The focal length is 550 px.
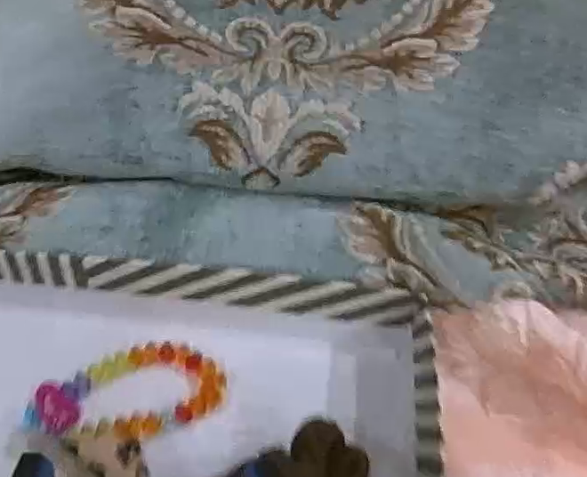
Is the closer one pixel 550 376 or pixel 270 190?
pixel 550 376

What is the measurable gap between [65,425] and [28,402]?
0.024 meters

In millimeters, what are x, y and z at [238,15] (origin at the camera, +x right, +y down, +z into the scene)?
(-20, -105, 240)

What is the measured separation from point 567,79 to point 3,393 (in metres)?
0.305

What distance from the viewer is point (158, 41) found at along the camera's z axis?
0.238m

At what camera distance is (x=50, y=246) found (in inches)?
9.76

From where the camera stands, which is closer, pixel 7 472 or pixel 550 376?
pixel 7 472

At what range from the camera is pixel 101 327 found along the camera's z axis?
228mm

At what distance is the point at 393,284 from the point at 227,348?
0.255 ft

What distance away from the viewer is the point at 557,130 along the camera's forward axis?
25.0 cm

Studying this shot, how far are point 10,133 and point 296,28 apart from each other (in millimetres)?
148

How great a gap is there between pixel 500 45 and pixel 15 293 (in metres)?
0.262

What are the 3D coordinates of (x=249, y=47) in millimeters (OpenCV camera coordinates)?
(-16, -89, 244)

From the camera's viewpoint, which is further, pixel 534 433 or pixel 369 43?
pixel 369 43

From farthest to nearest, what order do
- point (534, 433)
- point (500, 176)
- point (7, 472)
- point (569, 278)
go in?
point (500, 176), point (569, 278), point (534, 433), point (7, 472)

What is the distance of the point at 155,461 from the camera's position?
0.607 feet

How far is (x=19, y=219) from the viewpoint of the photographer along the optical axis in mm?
255

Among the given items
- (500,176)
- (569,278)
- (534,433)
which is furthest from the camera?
(500,176)

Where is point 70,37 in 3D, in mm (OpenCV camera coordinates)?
(-100, -101, 235)

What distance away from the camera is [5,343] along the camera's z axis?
0.714 ft

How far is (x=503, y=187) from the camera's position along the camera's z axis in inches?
10.21

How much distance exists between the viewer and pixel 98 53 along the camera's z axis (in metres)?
0.237

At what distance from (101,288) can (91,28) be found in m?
0.125
